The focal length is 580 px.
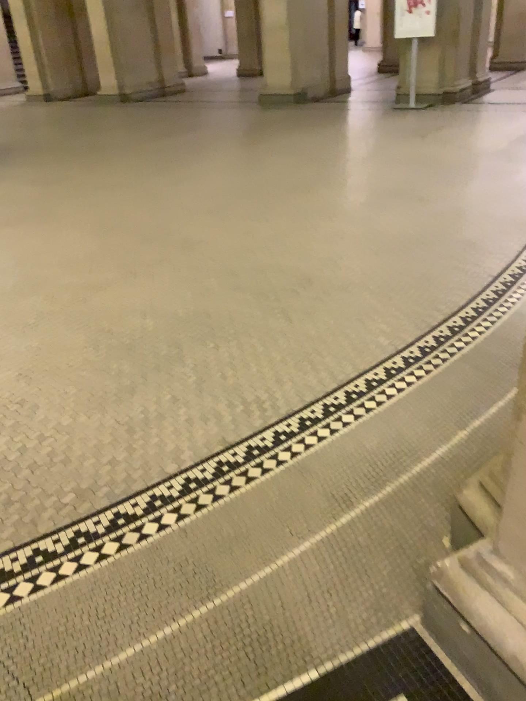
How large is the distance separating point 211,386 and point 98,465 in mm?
584

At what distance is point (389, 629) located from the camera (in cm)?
140

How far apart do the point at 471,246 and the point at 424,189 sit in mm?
1363

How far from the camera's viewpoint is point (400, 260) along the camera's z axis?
11.5 feet

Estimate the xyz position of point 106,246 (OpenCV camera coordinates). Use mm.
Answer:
(-1097, -683, 4109)

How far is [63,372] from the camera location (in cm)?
261

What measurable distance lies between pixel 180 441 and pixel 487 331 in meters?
1.49

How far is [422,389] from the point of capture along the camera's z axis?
7.50ft

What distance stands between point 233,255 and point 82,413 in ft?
5.89

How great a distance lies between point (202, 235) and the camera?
4.18 m

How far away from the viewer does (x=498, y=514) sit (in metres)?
1.37

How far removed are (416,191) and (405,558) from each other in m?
3.74

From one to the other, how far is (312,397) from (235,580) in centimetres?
88

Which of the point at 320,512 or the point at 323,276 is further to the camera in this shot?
the point at 323,276

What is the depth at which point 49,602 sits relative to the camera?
1.53 m

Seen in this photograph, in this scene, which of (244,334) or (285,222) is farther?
(285,222)

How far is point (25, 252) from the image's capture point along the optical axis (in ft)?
13.6

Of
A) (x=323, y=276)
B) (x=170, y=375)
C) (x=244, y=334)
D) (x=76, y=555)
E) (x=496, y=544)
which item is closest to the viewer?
(x=496, y=544)

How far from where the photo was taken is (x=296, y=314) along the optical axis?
2.95 m

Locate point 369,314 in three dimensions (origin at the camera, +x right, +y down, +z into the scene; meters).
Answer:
(0.54, -0.14, 2.89)

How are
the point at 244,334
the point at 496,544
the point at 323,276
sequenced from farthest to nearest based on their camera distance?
the point at 323,276 > the point at 244,334 > the point at 496,544

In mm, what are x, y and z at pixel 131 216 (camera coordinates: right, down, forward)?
(-1056, -1026, 4703)

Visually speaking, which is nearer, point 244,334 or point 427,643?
point 427,643
